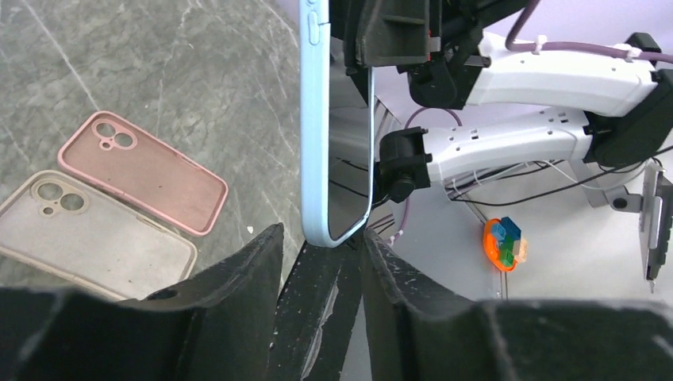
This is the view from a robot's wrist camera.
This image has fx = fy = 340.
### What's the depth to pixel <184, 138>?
15.7 inches.

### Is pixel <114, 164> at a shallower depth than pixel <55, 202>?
Nope.

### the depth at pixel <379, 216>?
Approximately 23.7 inches.

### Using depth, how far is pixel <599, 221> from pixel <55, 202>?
They're about 48.2 inches apart.

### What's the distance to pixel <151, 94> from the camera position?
Somewhere near 15.4 inches.

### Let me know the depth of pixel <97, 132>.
Approximately 13.1 inches.

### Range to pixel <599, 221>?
The depth is 38.8 inches.

